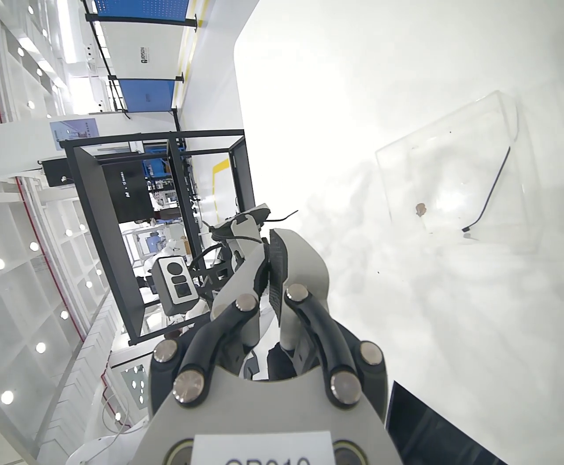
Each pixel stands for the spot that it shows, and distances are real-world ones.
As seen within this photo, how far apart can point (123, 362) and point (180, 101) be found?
527.5 centimetres

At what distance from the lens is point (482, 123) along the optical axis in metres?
0.149

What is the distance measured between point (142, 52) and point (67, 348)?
507.0cm

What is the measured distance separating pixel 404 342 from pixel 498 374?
99 mm

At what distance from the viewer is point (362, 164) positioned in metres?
0.258

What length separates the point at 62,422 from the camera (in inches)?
105.80

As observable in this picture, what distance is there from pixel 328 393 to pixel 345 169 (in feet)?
0.900

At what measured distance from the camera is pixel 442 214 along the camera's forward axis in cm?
19.3

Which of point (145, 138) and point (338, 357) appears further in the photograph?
point (145, 138)

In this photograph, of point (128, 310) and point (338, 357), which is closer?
point (338, 357)

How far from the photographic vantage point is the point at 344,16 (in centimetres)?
22.2

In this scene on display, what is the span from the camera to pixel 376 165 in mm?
241

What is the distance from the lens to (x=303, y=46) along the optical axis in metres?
0.293

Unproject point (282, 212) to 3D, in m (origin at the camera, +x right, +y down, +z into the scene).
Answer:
(0.011, -0.043, 0.472)

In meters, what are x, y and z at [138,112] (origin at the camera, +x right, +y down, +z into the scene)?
(-2.322, -2.028, 3.377)

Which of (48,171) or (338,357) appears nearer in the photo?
(338,357)

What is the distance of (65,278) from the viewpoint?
3.790 m

